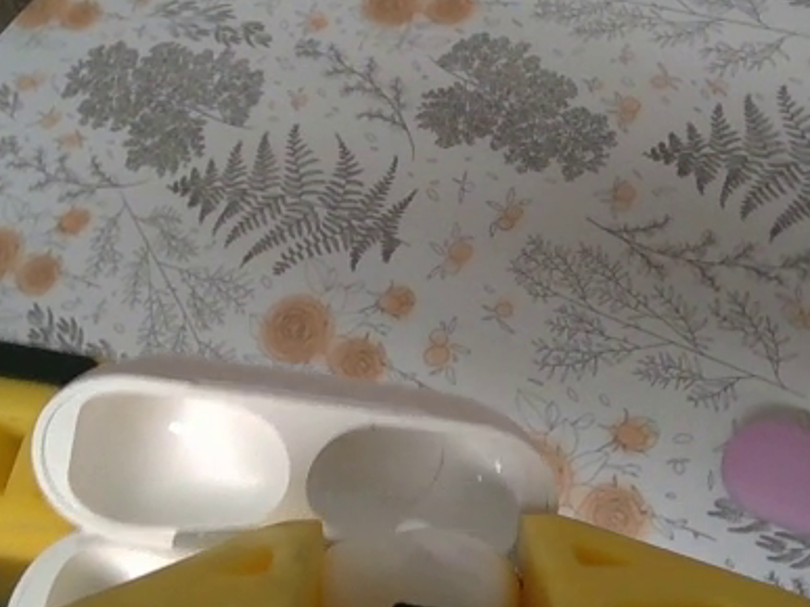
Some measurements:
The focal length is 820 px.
In photo terms, if a rope tied to the lid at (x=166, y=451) is pulled rightwards, does the lid move toward the centre or away from the centre?

toward the centre

Which side of the lid, right or left as the camera sees it, would you poke so that it slides farther from the earbud at (x=421, y=597)?

right

If the photo were flipped upside down, which of the earbud at (x=421, y=597) or the lid would end up nearer the bottom edge?

the lid

